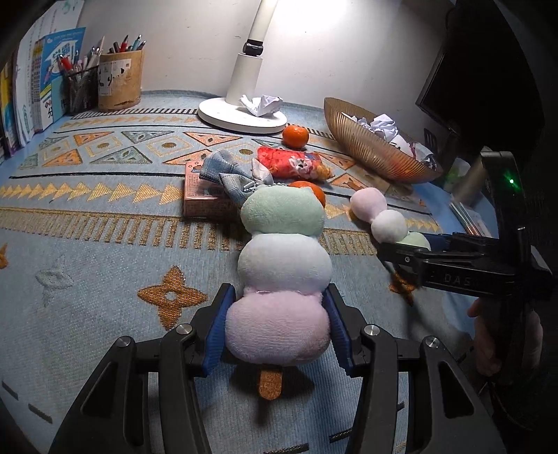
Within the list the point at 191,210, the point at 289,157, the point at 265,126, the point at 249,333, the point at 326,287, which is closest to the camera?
the point at 249,333

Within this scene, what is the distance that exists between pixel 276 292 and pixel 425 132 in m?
0.65

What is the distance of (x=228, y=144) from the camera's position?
26.4 cm

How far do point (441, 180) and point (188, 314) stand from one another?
26.08 inches

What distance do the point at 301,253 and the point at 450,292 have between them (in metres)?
0.23

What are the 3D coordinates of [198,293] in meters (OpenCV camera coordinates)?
(-0.049, 0.038, 0.127)

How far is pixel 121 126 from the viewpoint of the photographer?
0.783 feet

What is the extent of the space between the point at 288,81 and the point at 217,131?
233 millimetres

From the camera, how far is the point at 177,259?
0.14 meters

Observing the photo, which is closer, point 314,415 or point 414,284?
point 314,415

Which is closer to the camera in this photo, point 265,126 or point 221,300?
point 221,300

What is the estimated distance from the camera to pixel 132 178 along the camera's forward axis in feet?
0.57

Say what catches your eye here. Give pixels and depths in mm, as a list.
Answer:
- pink box (202, 199): 155 mm

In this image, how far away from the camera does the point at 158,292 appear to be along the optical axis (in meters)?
0.12

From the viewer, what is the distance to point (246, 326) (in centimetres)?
8.7

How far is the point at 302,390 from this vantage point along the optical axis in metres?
0.10

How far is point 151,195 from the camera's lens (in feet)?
0.55

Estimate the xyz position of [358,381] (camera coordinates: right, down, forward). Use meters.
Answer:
(0.055, 0.099, 0.111)
